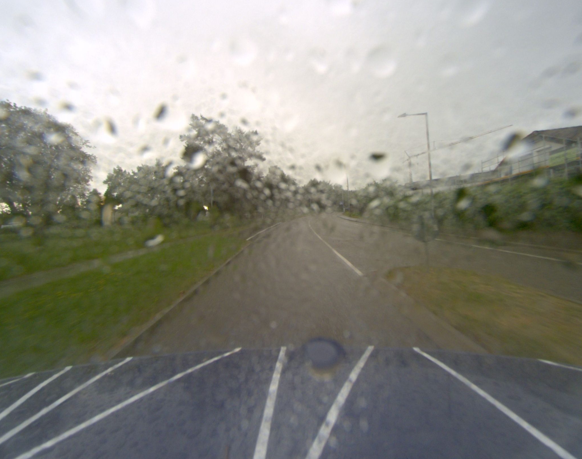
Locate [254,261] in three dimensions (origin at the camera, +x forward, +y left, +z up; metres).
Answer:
(9.08, 1.30, -1.13)

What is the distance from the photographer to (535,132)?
2086cm

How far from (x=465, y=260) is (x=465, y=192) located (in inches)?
391

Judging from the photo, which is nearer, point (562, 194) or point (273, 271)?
point (273, 271)

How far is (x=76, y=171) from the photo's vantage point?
24.7m

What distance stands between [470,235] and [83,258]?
17.9 m

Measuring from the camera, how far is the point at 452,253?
31.6 feet

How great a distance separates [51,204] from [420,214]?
30.5 m

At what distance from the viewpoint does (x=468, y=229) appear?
15382 millimetres

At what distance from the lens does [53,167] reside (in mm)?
22195

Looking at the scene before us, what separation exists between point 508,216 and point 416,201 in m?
9.17

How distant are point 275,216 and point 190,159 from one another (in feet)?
89.7

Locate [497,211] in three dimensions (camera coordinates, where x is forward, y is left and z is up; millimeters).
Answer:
(13182, -10332, 910)

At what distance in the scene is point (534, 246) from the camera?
32.9 feet

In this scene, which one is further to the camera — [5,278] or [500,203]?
[500,203]

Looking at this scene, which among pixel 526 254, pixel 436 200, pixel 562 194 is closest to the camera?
pixel 526 254

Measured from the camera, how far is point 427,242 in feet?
17.8

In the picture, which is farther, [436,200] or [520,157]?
[520,157]

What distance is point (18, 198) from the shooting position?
2001 centimetres

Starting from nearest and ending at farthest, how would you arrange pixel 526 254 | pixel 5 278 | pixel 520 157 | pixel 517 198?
pixel 5 278 → pixel 526 254 → pixel 517 198 → pixel 520 157

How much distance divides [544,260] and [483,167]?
68.7 ft

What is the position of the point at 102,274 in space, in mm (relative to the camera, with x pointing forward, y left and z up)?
(6364, 4718, -1105)

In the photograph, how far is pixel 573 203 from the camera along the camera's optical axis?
990cm
